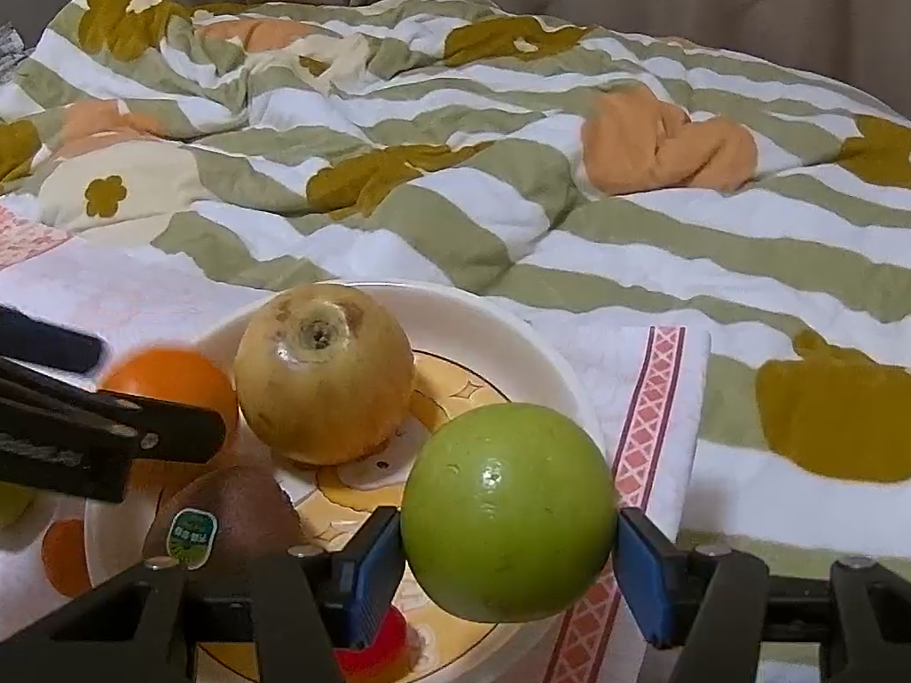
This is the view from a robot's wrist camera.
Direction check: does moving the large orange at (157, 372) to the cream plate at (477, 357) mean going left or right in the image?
Right.

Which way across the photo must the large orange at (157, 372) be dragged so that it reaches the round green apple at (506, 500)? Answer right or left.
Right.

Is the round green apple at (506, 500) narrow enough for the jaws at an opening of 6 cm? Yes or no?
Yes.

